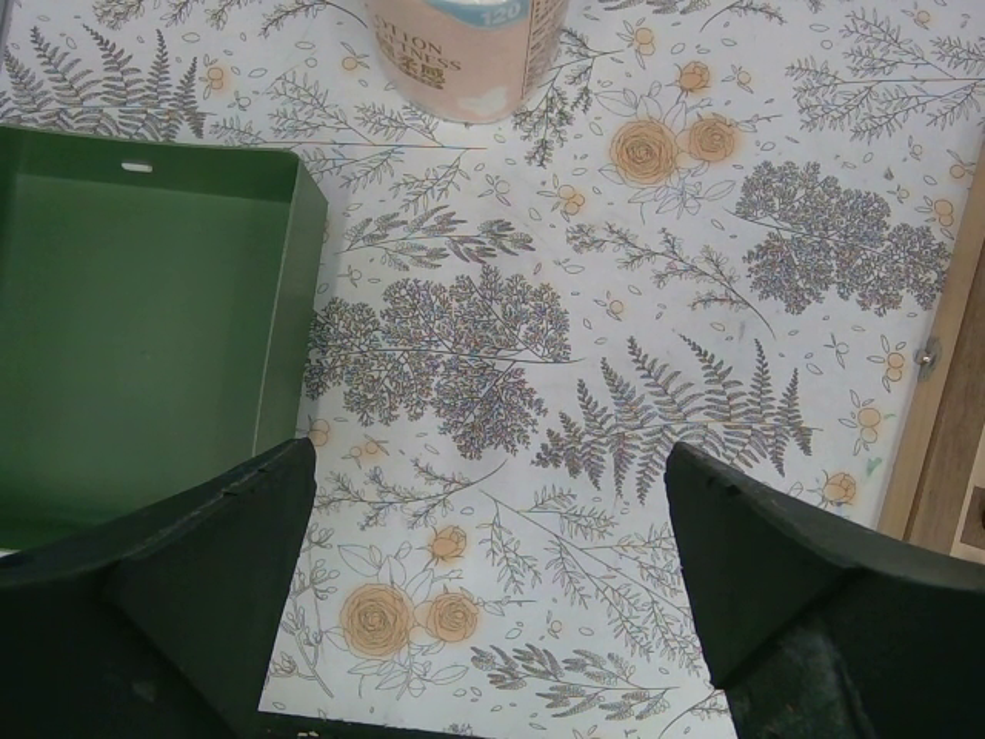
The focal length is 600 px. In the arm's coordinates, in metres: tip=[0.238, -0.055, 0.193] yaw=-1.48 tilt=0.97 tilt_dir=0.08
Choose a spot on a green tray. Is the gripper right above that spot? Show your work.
Green tray: pixel (159, 262)
Spot straight below the gripper: (483, 444)
Offset right in the picture ~ -0.184 m
Offset up in the picture ~ 0.098 m
Picture right, in the arm's axes = (cos(yaw), sin(yaw)) = (cos(-1.48), sin(-1.48)) = (0.091, -0.996)
Picture up, in the arm's axes = (-sin(yaw), cos(yaw)) = (0.996, 0.091)
Move = offset right * picture right + offset up * picture up = -0.184 * (0.091, -0.996) + 0.098 * (0.996, 0.091) = (0.081, 0.192) m
Goal = tip + move = (0.238, -0.055) + (0.081, 0.192) = (0.319, 0.137) m
Length of the move = sqrt(0.081**2 + 0.192**2) = 0.208 m
Lined up (within 0.02 m)? 0.208 >= 0.02, so no
